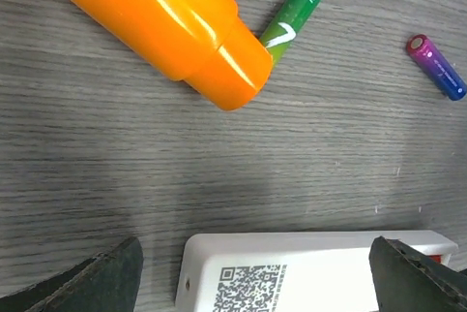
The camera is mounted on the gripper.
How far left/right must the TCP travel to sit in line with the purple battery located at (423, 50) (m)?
It comes to 0.073 m to the right.
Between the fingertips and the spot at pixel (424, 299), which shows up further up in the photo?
In the photo, the fingertips appear further up.
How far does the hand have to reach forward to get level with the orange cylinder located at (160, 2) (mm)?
25 mm or so.
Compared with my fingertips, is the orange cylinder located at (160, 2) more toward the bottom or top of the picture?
The orange cylinder located at (160, 2) is closer to the top edge than the fingertips.
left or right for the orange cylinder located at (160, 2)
Left, that's it.
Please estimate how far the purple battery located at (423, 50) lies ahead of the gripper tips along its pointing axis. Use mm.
The purple battery located at (423, 50): 90 mm.
